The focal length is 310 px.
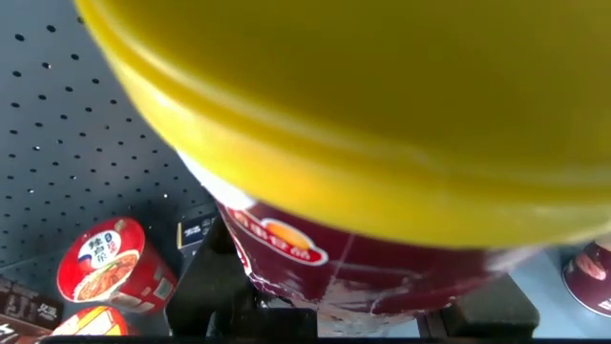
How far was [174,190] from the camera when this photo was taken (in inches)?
16.13

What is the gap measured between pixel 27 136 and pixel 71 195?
0.304 feet

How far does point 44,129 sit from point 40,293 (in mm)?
232

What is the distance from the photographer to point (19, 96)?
0.274 meters

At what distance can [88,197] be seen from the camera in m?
0.380

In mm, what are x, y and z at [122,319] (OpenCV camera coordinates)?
(-172, 135, 296)

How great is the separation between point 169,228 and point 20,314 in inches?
7.21

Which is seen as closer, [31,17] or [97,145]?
[31,17]

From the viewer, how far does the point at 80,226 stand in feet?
1.351

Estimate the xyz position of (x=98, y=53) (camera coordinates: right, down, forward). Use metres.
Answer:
(-0.176, -0.107, 0.266)

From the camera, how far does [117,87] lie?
0.291 m

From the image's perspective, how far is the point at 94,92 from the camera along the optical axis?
0.946ft

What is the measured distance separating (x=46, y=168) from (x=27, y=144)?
0.115ft

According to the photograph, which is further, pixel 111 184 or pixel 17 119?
pixel 111 184

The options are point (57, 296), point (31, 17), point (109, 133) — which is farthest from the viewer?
point (57, 296)

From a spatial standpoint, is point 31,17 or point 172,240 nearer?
point 31,17

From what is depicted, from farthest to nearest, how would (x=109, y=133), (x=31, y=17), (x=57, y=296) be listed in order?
(x=57, y=296)
(x=109, y=133)
(x=31, y=17)

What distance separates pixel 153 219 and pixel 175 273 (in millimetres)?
82

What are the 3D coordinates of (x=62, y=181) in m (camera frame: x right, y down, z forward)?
(-0.273, 0.004, 0.352)

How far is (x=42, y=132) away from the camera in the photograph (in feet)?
0.994

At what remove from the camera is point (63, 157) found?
13.01 inches

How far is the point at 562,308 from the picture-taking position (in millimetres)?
336

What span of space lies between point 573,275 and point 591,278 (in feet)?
0.080
